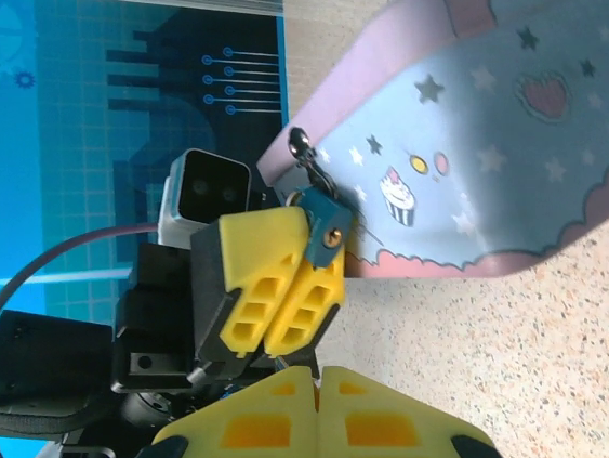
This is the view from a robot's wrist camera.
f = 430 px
What is the direct line distance between the pale lavender tin at x=505, y=130 and the spot at x=326, y=209?
A) 7.0 centimetres B) 3.5 centimetres
A
Depth-wise, how much farther is the spot at x=416, y=318 than the pale lavender tin at x=505, y=130?
A) 25.6 centimetres B) 12.9 centimetres
A
Depth to the spot at x=326, y=209, please.
A) 15.7 centimetres B) 23.9 centimetres
A
Please tell me the depth of the spot at x=561, y=388 as seen from the camera.
A) 22.1 centimetres B) 12.4 centimetres
A
